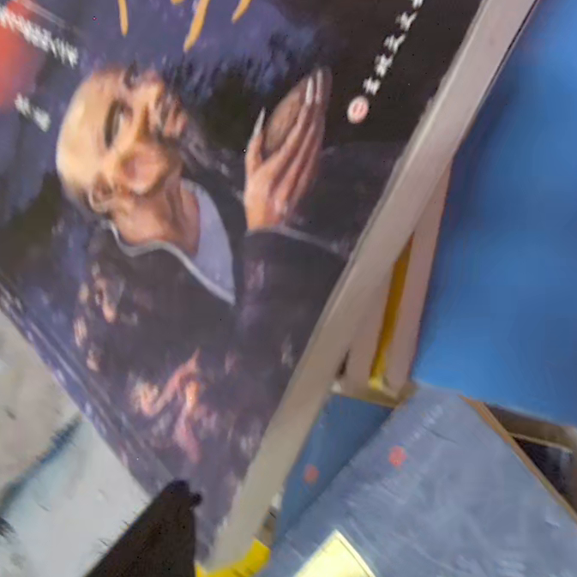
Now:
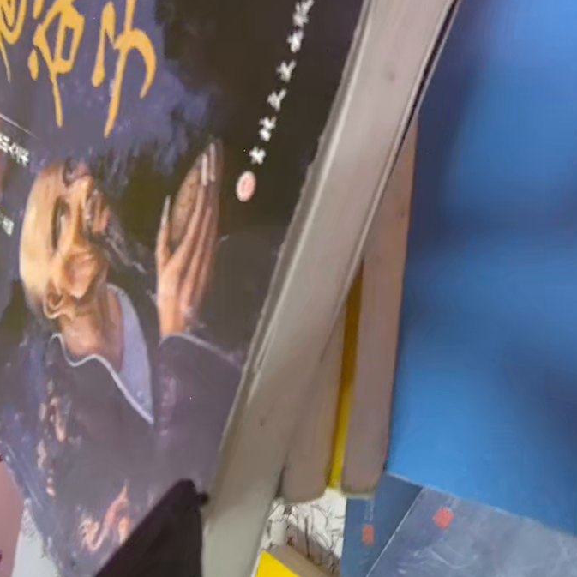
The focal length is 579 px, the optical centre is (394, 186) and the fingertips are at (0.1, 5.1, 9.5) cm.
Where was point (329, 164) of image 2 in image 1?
[441, 101]
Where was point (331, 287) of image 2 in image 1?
[417, 206]
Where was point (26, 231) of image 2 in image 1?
[67, 126]
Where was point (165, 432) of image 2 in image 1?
[249, 310]
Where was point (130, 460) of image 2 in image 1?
[203, 334]
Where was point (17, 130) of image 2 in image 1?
[62, 28]
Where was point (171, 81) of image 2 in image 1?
[269, 11]
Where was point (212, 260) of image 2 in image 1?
[314, 167]
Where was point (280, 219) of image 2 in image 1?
[397, 138]
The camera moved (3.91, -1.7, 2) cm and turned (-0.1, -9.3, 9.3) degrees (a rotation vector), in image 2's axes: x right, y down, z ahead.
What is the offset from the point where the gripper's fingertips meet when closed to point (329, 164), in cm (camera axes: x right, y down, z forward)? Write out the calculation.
In image 1: (441, 101)
Lens distortion: small
Without the rotation = (441, 101) rotated by (0.1, 9.3, -9.3) degrees = (522, 83)
Shift in x = 522 − 329 = 193 px
Pixels from centre = 522 − 394 = 128 px
Depth = (focal length × move right − pixels from centre × move ahead) / shift = (579 × 3.91 − 128 × 2) / 193 = (2263.89 − 256) / 193 = 2007.89 / 193 = 10.4 cm
Right of the camera = (x − centre x) × depth / focal length = (329 − 394) × 10.4 / 579 = -1.2 cm
Down from the camera = (y − centre y) × depth / focal length = (164 − 186) × 10.4 / 579 = -0.4 cm
Offset = (right, down, depth) − fingertips = (-1.2, -0.4, 10.4) − (0.1, 5.1, 9.5) = (-1.3, -5.5, 0.9) cm
Between the fingers? no
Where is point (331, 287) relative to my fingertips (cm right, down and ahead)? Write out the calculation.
In image 1: (417, 206)
Lens distortion: small
Without the rotation = (417, 206) rotated by (0.1, 9.3, -9.3) degrees = (515, 194)
Shift in x = 515 − 331 = 184 px
Pixels from centre = 515 − 394 = 121 px
Depth = (focal length × move right − pixels from centre × move ahead) / shift = (579 × 3.91 − 121 × 2) / 184 = (2263.89 − 242) / 184 = 2021.89 / 184 = 11.0 cm
Right of the camera = (x − centre x) × depth / focal length = (331 − 394) × 11.0 / 579 = -1.2 cm
Down from the camera = (y − centre y) × depth / focal length = (287 − 186) × 11.0 / 579 = 1.9 cm
Offset = (right, down, depth) − fingertips = (-1.2, 1.9, 11.0) − (0.1, 5.1, 9.5) = (-1.3, -3.2, 1.5) cm
Between the fingers? no
